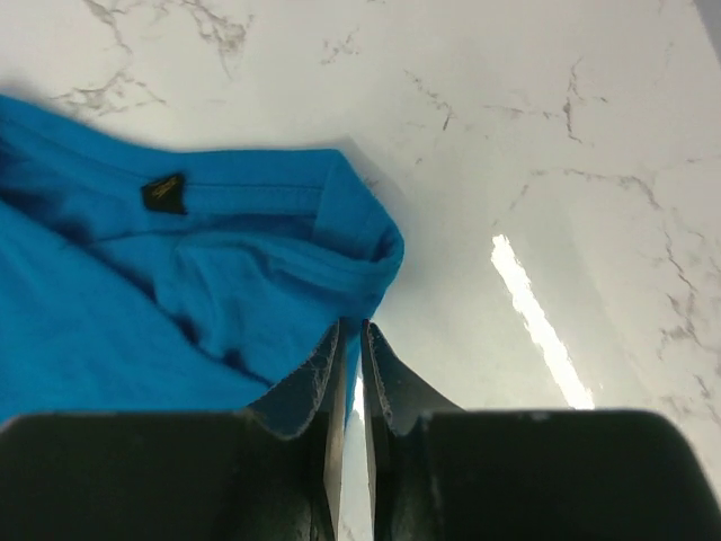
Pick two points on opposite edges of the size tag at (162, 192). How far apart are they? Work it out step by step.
Real size: about 1.3 cm
Edges: (162, 180), (163, 212)
Size in pixels = sqrt((163 - 162)^2 + (212 - 180)^2) = 32 px
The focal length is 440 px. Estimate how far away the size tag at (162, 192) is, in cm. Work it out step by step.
Distance from the camera = focal length * real size / size in pixels = 440 * 1.3 / 32 = 17.9 cm
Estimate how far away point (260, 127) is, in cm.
16.1
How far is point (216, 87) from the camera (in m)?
0.160
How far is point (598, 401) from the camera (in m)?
0.163
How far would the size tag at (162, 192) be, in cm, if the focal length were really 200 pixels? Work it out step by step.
Distance from the camera = focal length * real size / size in pixels = 200 * 1.3 / 32 = 8.1 cm
